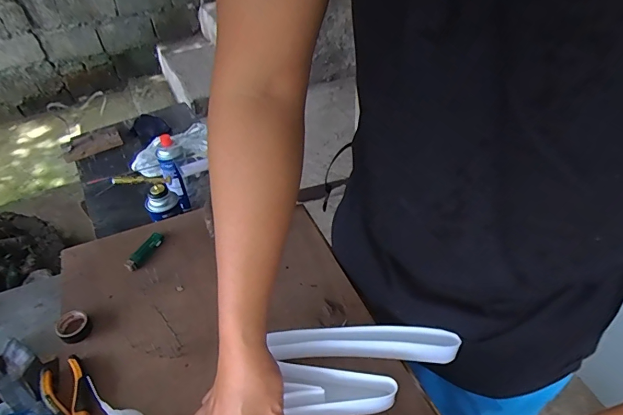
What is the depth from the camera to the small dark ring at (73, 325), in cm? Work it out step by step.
Opposite edges: (55, 327), (92, 327)
Physical size across the line of sight ≈ 5.3 cm
Size in pixels = 92 - 55 = 37 px
Focal length ≈ 410 px
Distance from the camera = focal length * physical size / size in pixels = 410 * 5.3 / 37 = 58.7 cm
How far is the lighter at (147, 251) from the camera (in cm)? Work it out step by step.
Opposite edges: (162, 234), (127, 269)
Physical size across the line of sight ≈ 8.2 cm
Size in pixels = sqrt((162 - 127)^2 + (269 - 234)^2) = 49 px
Distance from the camera = focal length * physical size / size in pixels = 410 * 8.2 / 49 = 68.6 cm
